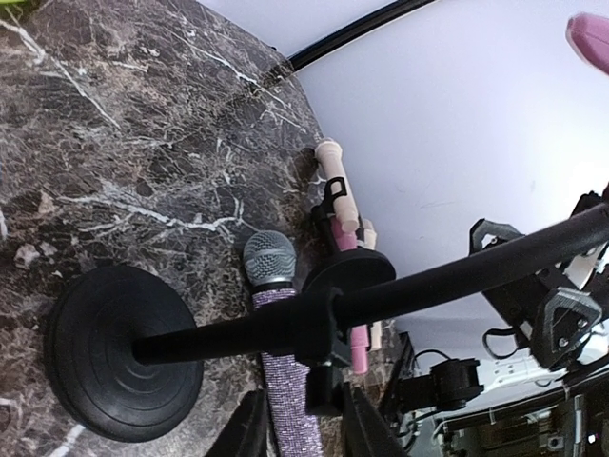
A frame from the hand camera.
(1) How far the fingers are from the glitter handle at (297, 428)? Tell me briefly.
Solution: approx 19.0 cm
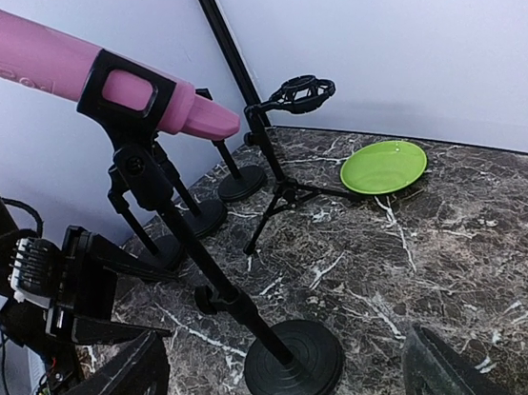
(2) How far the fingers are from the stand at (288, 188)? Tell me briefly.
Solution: approx 41.9 cm
